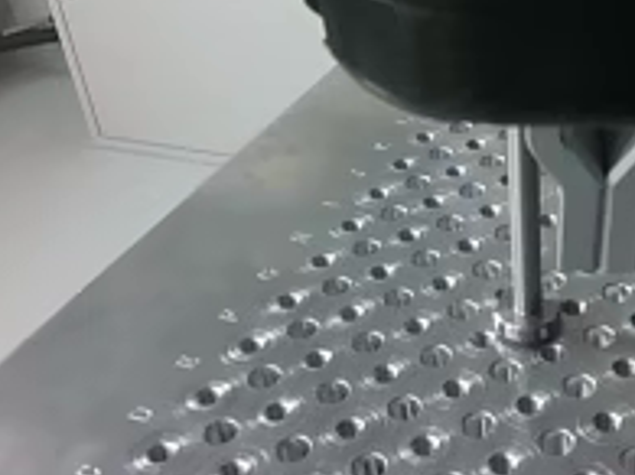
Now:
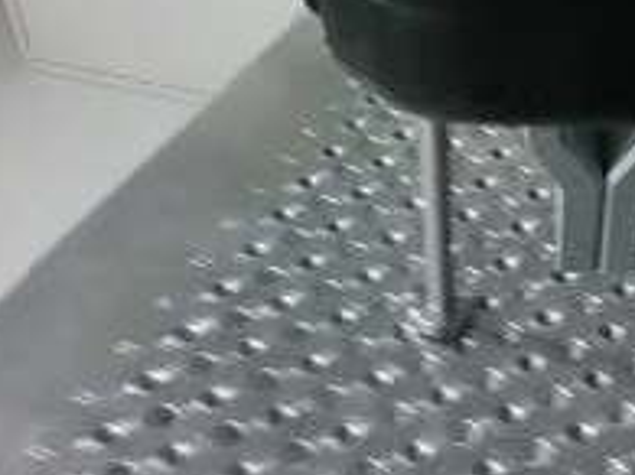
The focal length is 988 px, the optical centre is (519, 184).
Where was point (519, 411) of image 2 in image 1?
[618, 419]
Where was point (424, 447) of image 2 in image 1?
[515, 459]
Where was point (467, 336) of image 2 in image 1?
[556, 342]
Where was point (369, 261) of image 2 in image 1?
[446, 269]
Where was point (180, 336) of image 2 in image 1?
[244, 349]
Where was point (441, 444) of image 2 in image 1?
[534, 455]
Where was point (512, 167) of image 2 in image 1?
hidden
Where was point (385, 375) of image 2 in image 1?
[468, 384]
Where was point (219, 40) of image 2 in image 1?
[281, 109]
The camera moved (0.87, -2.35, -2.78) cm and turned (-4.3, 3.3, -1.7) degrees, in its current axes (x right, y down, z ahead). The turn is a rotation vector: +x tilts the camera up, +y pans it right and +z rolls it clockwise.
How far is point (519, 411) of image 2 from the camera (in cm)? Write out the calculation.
Same point in image 1: (618, 419)
Lens distortion: small
Without the rotation = (618, 419) rotated by (4.3, -3.3, 1.7) degrees = (554, 343)
Parallax in y = 343 - 411 = -68 px
Pixels from centre = 343 - 184 = 159 px
Depth = (focal length × move down - pixels from centre × move ahead) / parallax = (988 × (-2.35) - 159 × (-2.78)) / (-68) = (-2321.8 - (-442.02)) / (-68) = -1879.78 / (-68) = 27.6 cm
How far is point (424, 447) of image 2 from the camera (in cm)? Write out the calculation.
Same point in image 1: (515, 459)
Lens distortion: small
Without the rotation = (515, 459) rotated by (4.3, -3.3, 1.7) degrees = (452, 380)
Parallax in y = 380 - 447 = -67 px
Pixels from centre = 380 - 184 = 196 px
Depth = (focal length × move down - pixels from centre × move ahead) / parallax = (988 × (-2.35) - 196 × (-2.78)) / (-67) = (-2321.8 - (-544.88)) / (-67) = -1776.92 / (-67) = 26.5 cm
